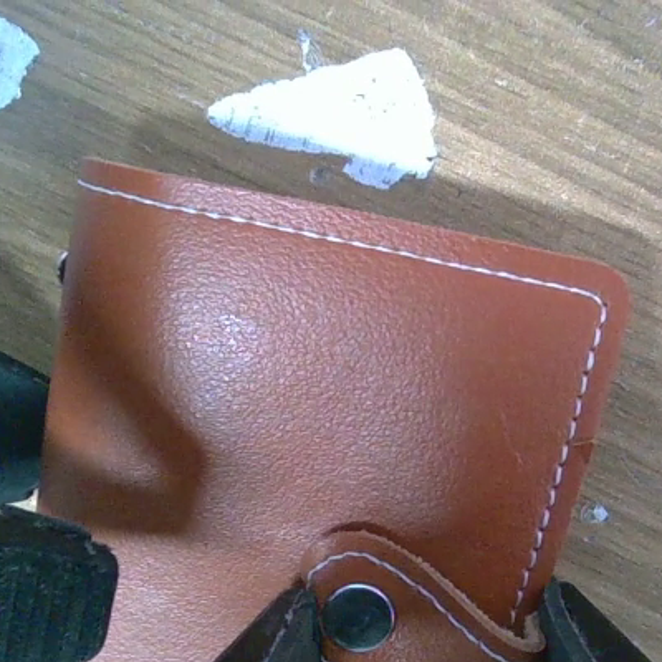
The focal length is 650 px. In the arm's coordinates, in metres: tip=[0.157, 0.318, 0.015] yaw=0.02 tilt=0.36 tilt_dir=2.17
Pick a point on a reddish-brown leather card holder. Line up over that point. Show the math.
Reddish-brown leather card holder: pixel (331, 398)
Going straight down, the gripper lands at: (427, 622)
Offset right in the image ~ -0.010 m
Offset up in the image ~ 0.035 m
Image right, in the arm's axes = (cos(yaw), sin(yaw)) = (cos(0.02), sin(0.02)) = (1.000, 0.020)
Image up, in the arm's axes = (-sin(yaw), cos(yaw)) = (-0.020, 1.000)
Move = offset right * image right + offset up * image up = -0.010 * (1.000, 0.020) + 0.035 * (-0.020, 1.000) = (-0.011, 0.035) m
Target = tip + move = (0.157, 0.318) + (-0.011, 0.035) = (0.146, 0.353) m
Length of the move = sqrt((-0.011)**2 + 0.035**2) = 0.037 m
Lined up before the move (within 0.02 m)? 0.037 >= 0.02, so no
